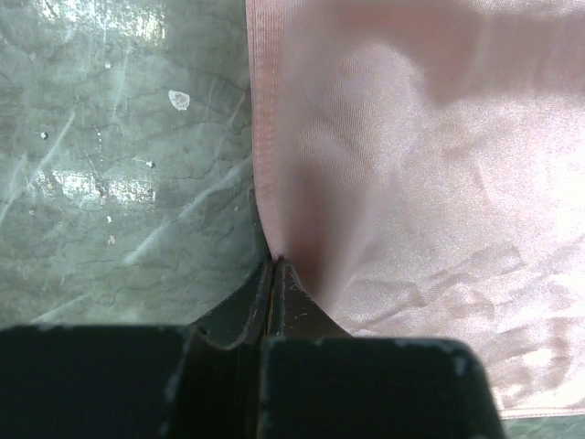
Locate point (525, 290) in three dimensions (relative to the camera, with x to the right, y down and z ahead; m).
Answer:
(0.125, 0.037, 0.189)

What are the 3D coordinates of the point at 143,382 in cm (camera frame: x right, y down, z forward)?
(-1.3, 1.4, 3.1)

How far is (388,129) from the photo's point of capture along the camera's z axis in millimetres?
136

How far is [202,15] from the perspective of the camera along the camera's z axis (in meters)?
0.111

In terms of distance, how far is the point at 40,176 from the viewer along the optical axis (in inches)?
4.78

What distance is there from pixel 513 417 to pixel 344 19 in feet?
0.887

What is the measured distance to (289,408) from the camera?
2.9 centimetres

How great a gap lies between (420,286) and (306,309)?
0.104 meters

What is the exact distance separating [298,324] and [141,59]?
0.312 feet

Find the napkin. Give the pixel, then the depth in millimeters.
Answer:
(410, 164), 145 millimeters

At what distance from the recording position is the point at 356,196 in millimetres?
147

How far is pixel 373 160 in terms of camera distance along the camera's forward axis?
5.55 inches

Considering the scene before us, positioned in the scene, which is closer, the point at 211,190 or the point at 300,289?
the point at 300,289

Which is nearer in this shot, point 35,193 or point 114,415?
point 114,415

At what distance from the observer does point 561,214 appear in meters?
0.169

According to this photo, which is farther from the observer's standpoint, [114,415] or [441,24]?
[441,24]

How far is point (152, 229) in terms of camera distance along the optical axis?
137 millimetres
